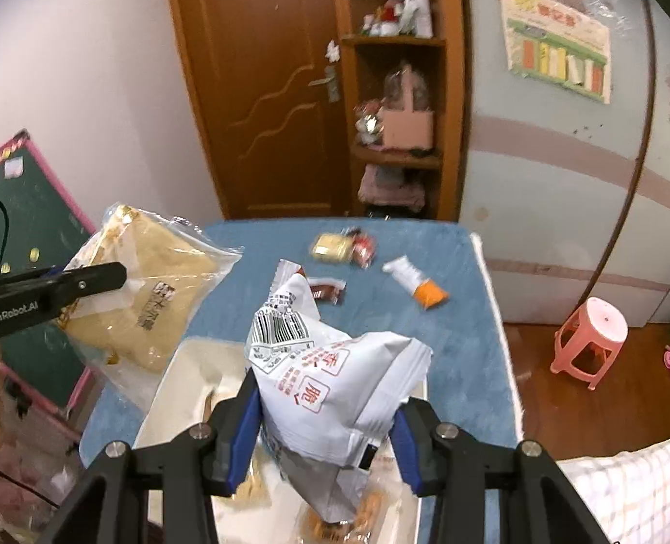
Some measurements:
The vector from the white rectangular tray at (166, 399) to the open wooden corner shelf at (398, 156) has a length of 957mm.
In this photo, of the white crinkled snack bag at (341, 379) and the open wooden corner shelf at (398, 156), the one closer to the camera is the white crinkled snack bag.
The estimated depth of the spot at (411, 309) from the camera is 484mm.
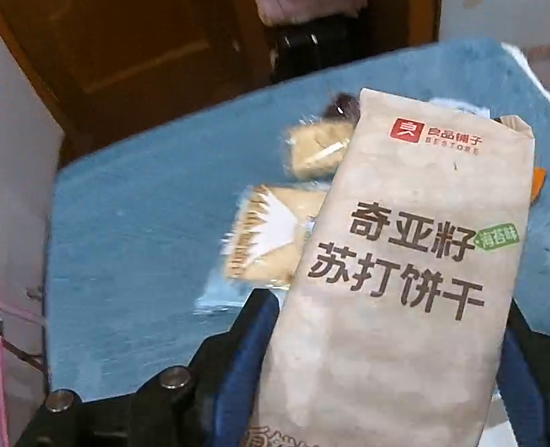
The vector from the table at (134, 207) to the soda cracker packet at (401, 308) has a length of 443mm.
In this photo, of the table at (134, 207) and the spot at (459, 219), the one closer to the camera is the spot at (459, 219).
The estimated depth of the soda cracker packet at (401, 308) from the camera is 99mm.
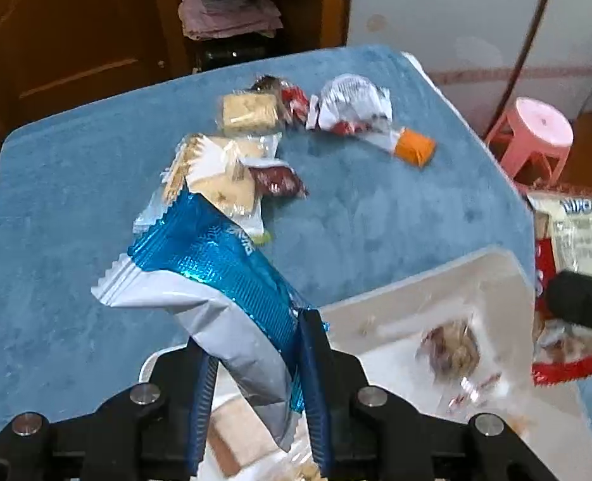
The vector from the spot at (555, 284) to the white tray at (496, 276) has a length of 226mm.
In this photo, of the spot at (555, 284) and the spot at (432, 344), the one closer to the camera is the spot at (555, 284).
The estimated depth of the spot at (74, 321) from the camera is 343mm.
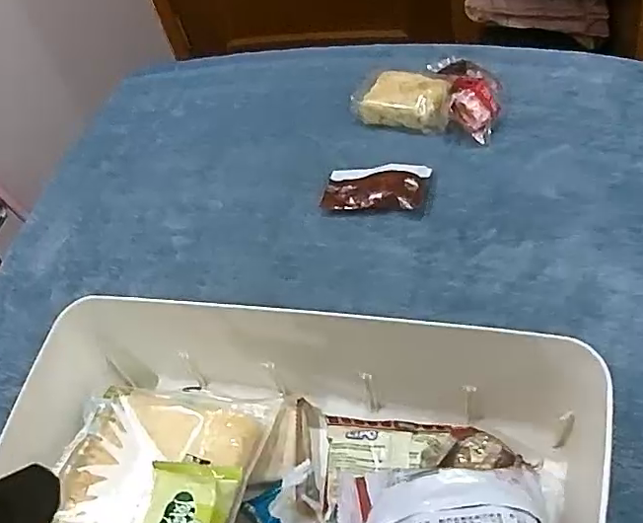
The vector from the small red packet at (470, 104) to the yellow cake pack at (401, 101) has a length of 61mm.
The estimated depth of the small red packet at (470, 104) from the camera is 495mm.
